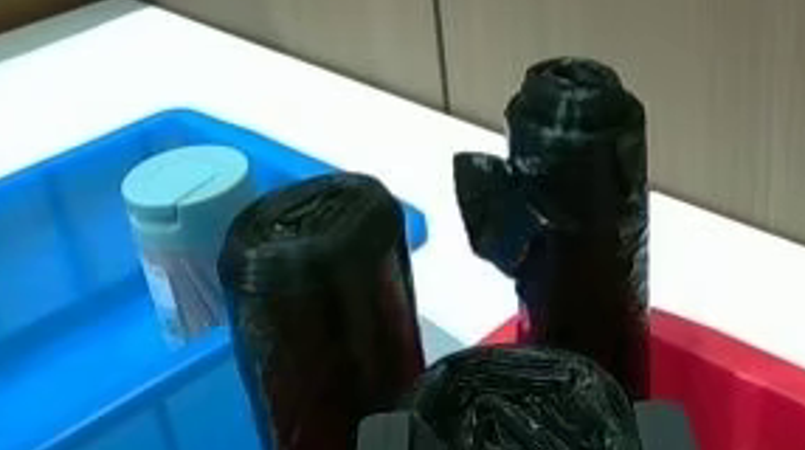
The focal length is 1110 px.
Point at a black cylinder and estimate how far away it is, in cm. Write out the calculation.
Location: (319, 285)
Endpoints: (239, 373), (419, 339)
Size in the image = sqrt((419 - 239)^2 + (373 - 339)^2) = 183 px
True size ≈ 4.0 cm
Distance = focal length * true size / size in the image = 1110 * 4.0 / 183 = 24.3 cm
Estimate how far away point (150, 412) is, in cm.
34.9
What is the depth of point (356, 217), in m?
0.24
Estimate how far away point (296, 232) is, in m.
0.24
